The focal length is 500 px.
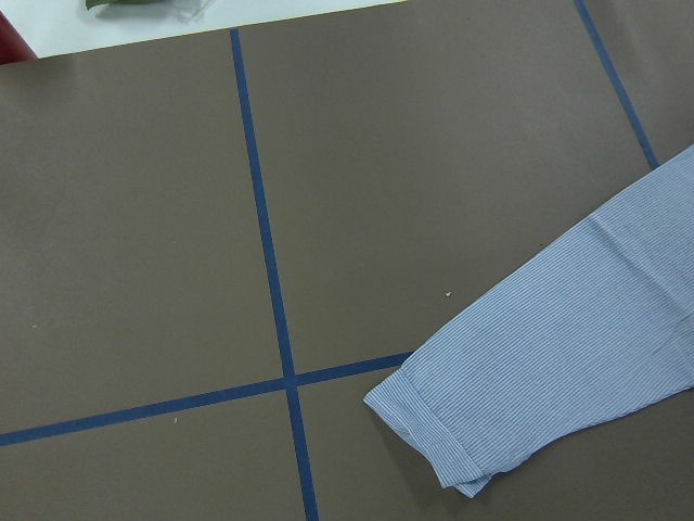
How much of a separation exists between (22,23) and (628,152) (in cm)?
78.7

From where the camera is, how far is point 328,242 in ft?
1.585

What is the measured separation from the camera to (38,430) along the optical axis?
0.425 m

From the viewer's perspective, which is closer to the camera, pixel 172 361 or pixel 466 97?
pixel 172 361

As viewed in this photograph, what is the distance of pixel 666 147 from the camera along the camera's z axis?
0.521 metres

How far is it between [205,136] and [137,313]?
0.192 metres

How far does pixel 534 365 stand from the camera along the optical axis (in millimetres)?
447

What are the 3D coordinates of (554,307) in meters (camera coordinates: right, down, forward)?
(0.189, 0.040, 0.461)

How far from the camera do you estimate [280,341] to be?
1.483ft

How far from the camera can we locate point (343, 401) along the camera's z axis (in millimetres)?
436

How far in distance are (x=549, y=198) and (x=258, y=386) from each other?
332 millimetres

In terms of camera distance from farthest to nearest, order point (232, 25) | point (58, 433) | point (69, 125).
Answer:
point (232, 25)
point (69, 125)
point (58, 433)

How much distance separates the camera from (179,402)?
43.4 cm

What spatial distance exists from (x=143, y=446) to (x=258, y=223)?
8.69 inches

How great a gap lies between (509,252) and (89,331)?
394 mm

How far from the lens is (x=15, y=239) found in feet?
1.580

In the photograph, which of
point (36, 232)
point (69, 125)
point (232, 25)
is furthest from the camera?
point (232, 25)

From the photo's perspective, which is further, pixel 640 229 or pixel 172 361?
pixel 640 229

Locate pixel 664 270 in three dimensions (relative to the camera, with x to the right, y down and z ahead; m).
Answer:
(0.299, 0.007, 0.475)

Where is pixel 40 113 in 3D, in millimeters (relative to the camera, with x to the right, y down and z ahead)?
(-323, -158, 528)

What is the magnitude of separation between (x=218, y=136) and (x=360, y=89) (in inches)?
6.23

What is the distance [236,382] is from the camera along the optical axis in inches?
17.32

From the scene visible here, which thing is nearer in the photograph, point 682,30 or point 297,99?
point 297,99
